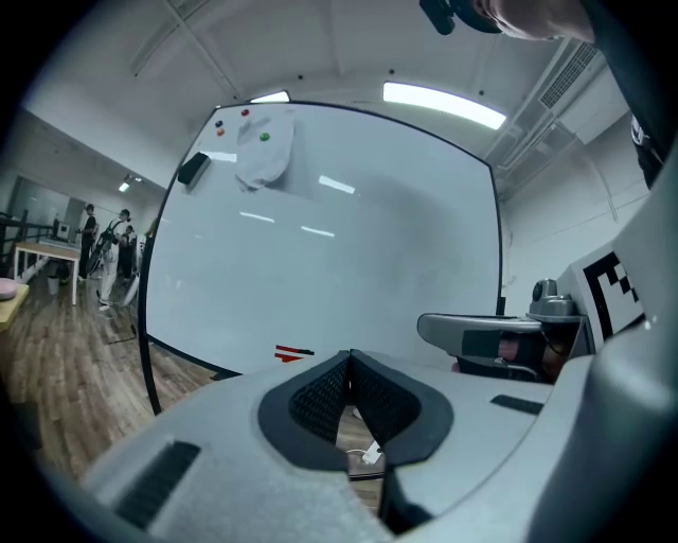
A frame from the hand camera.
The spot at column 379, row 378 or the spot at column 301, row 284: which one is farther away from the camera? the spot at column 301, row 284
Would you say the spot at column 315, row 320 sits under 30 centimeters away from the camera? Reply YES or NO. NO
Estimate the distance between the camera and the spot at column 342, row 151. [centimetres] about 41.4 centimeters
